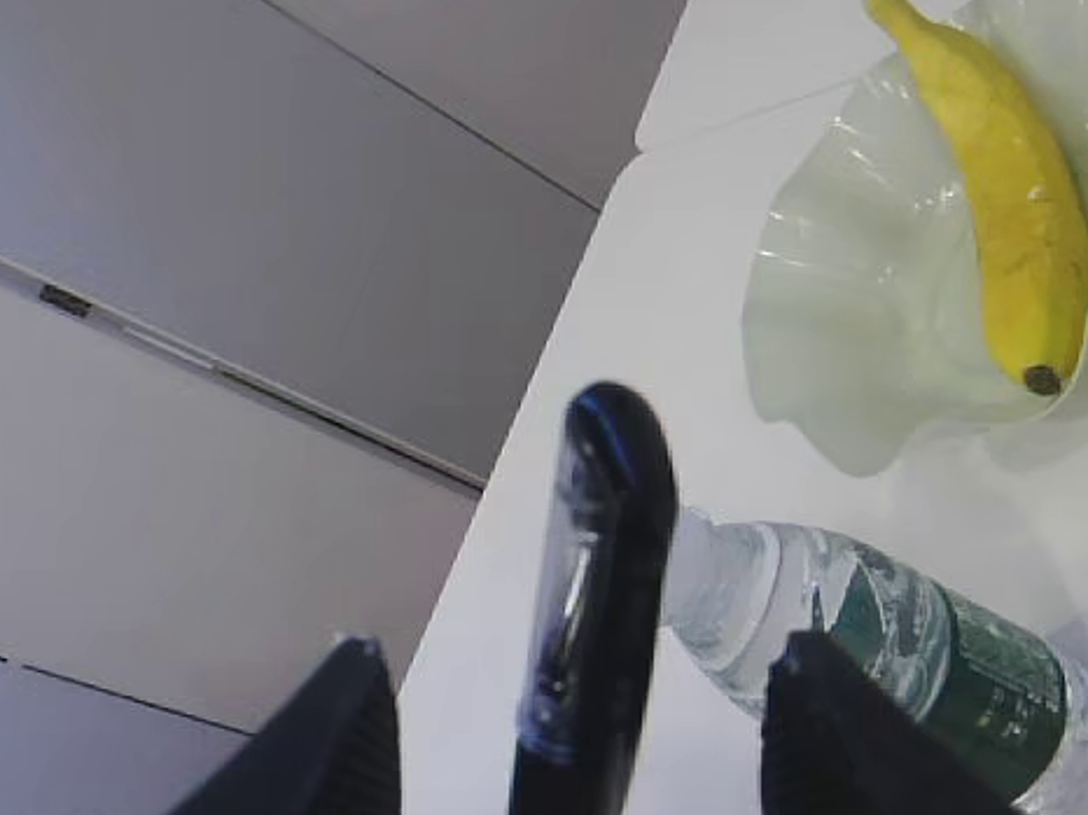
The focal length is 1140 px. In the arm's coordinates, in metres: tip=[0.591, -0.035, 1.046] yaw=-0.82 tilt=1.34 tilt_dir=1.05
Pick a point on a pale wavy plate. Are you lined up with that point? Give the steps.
Pale wavy plate: pixel (837, 358)
Spot straight below the gripper: right of the picture
Offset right in the picture ≈ -0.110 m
Offset up in the picture ≈ 0.310 m
Picture right, in the arm's axes = (cos(yaw), sin(yaw)) = (cos(-0.82), sin(-0.82)) = (0.682, -0.731)
Picture up, in the arm's axes = (-sin(yaw), cos(yaw)) = (0.731, 0.682)
Move = offset right × picture right + offset up × picture up = -0.110 × (0.682, -0.731) + 0.310 × (0.731, 0.682) = (0.152, 0.292) m
New position = tip + move = (0.591, -0.035) + (0.152, 0.292) = (0.743, 0.257) m
Length of the move = √(0.152² + 0.292²) = 0.329 m
Lined up (within 0.02 m)? 0.329 ≥ 0.02, so no
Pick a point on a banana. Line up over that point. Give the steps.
Banana: pixel (1000, 171)
Spot straight below the gripper: right of the picture
Offset right in the picture ≈ -0.011 m
Offset up in the picture ≈ 0.331 m
Picture right, in the arm's axes = (cos(yaw), sin(yaw)) = (cos(-0.82), sin(-0.82)) = (0.682, -0.731)
Picture up, in the arm's axes = (-sin(yaw), cos(yaw)) = (0.731, 0.682)
Move = offset right × picture right + offset up × picture up = -0.011 × (0.682, -0.731) + 0.331 × (0.731, 0.682) = (0.234, 0.234) m
New position = tip + move = (0.591, -0.035) + (0.234, 0.234) = (0.825, 0.199) m
Length of the move = √(0.234² + 0.234²) = 0.331 m
Lined up already (within 0.02 m)? 0.331 ≥ 0.02, so no
